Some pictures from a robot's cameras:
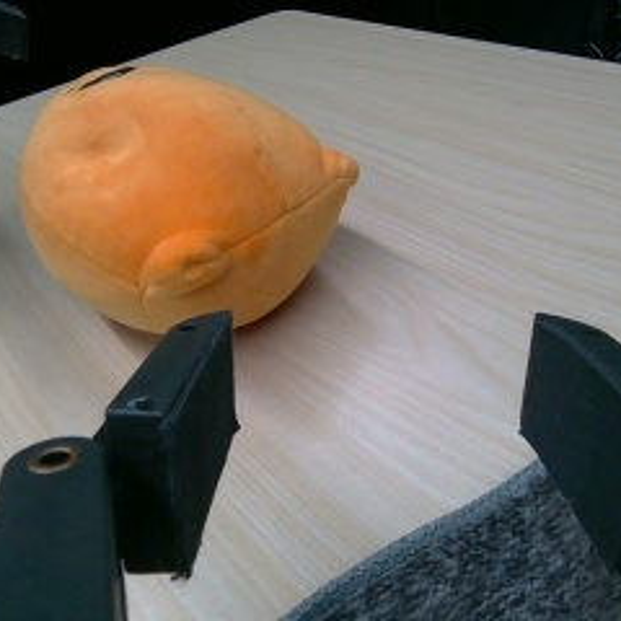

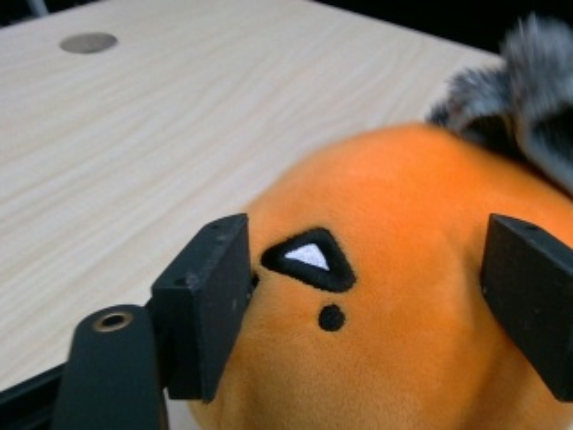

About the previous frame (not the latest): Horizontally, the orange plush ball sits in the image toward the left.
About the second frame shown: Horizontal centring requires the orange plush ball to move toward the left.
